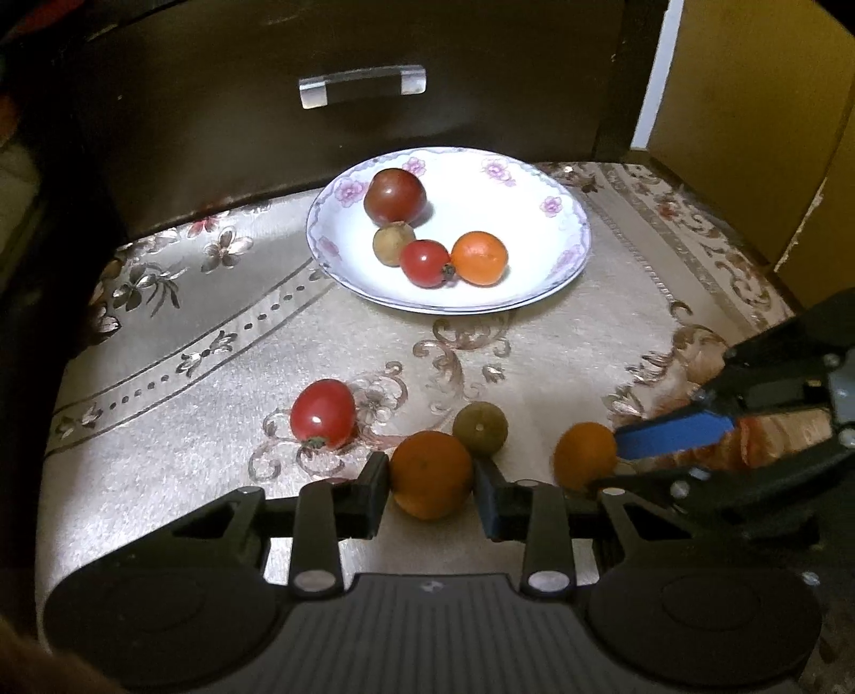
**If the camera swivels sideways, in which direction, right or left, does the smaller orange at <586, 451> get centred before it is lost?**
Right

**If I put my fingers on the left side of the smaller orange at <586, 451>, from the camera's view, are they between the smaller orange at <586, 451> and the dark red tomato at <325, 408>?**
Yes

